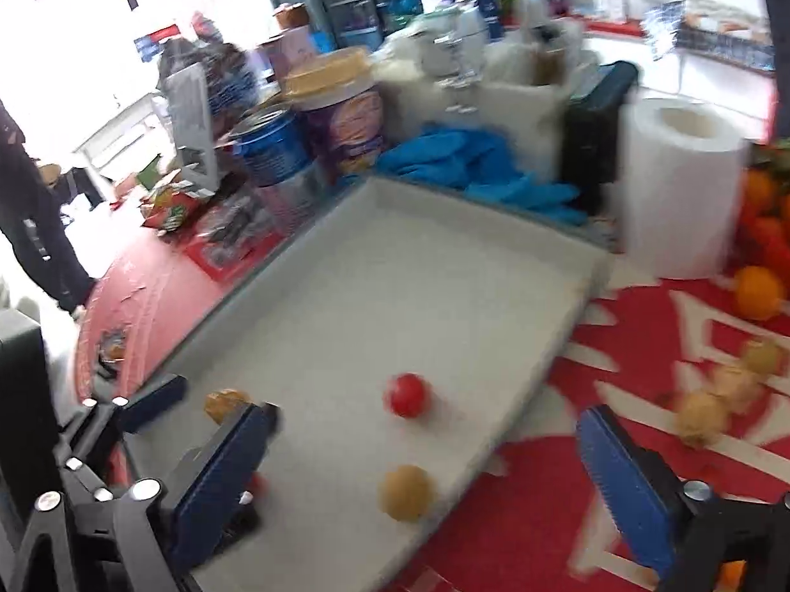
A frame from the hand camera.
Input: If the lid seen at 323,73 and the small tan round fruit seen at 408,491 swapped places, would the lid end up farther from the camera than it is now?
Output: No
Input: When rendering a z-buffer whose values increase with distance from the camera, which has the larger value, the lid or the small tan round fruit seen at 408,491?
Output: The lid
